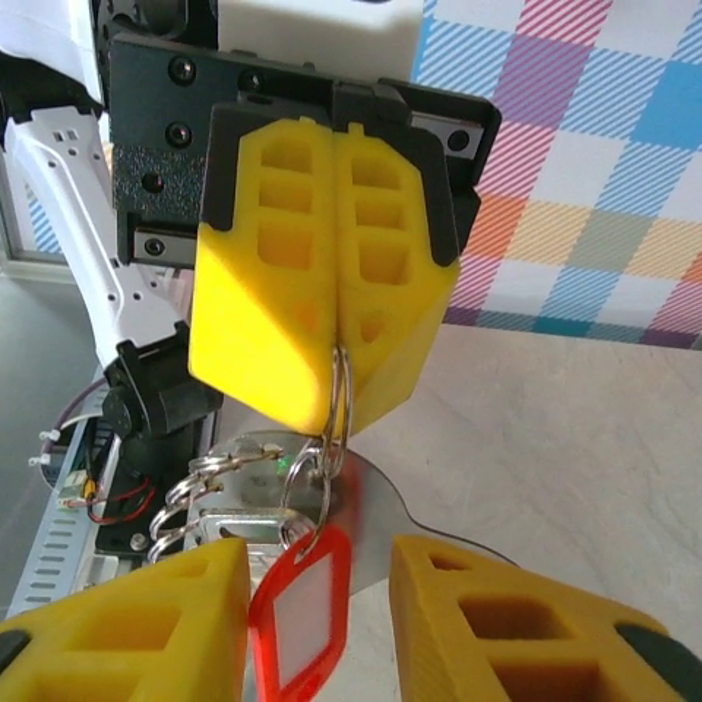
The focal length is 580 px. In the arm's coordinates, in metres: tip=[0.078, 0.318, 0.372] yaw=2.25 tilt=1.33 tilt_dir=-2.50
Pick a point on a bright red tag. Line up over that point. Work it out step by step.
Bright red tag: at (303, 622)
Spot straight below the gripper: (305, 611)
Offset right in the image ~ 0.001 m
Offset up in the image ~ 0.001 m
Image right, in the arm's axes = (cos(yaw), sin(yaw)) = (cos(2.25), sin(2.25)) = (-0.628, 0.778)
Image up, in the arm's axes = (-sin(yaw), cos(yaw)) = (-0.778, -0.628)
Move = offset right * image right + offset up * image up = 0.001 * (-0.628, 0.778) + 0.001 * (-0.778, -0.628) = (-0.001, 0.000) m
Goal = tip + move = (0.078, 0.318) + (-0.001, 0.000) = (0.077, 0.318) m
Length of the move = sqrt((-0.001)**2 + 0.000**2) = 0.001 m
Lined up before the move (within 0.02 m)? 0.001 < 0.02, so yes
